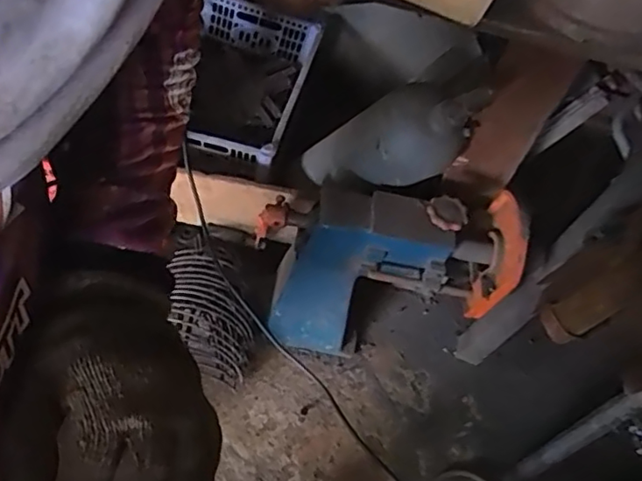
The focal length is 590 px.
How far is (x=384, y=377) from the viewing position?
4.324ft

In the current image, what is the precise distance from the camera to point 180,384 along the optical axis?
1.025 feet

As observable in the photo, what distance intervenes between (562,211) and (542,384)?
409 mm

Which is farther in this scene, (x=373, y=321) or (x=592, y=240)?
(x=373, y=321)

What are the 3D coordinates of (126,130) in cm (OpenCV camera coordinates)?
(-11.9, -6.7, 35.0)

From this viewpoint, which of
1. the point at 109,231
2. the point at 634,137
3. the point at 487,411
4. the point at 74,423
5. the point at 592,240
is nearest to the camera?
the point at 74,423

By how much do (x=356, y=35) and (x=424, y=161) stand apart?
656mm

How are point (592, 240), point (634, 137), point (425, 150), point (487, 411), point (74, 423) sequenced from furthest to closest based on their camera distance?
point (487, 411) > point (634, 137) > point (425, 150) > point (592, 240) > point (74, 423)

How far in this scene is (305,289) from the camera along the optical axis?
1174mm

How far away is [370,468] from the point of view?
1.19m

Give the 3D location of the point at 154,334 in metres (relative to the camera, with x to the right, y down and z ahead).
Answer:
(-0.094, 0.053, 0.324)

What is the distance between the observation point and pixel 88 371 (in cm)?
28.0

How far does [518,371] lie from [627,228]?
2.191ft

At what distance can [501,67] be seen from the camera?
35.63 inches

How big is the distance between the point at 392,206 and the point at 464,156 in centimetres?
16.4

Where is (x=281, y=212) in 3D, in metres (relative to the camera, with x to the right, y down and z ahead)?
(-0.072, -0.048, 1.030)

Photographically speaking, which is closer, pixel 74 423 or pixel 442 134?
pixel 74 423

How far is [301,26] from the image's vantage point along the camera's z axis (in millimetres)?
1454

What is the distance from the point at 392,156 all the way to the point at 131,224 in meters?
0.67

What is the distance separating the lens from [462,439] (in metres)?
1.27

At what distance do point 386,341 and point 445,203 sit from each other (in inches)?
18.43

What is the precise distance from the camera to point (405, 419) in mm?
1278
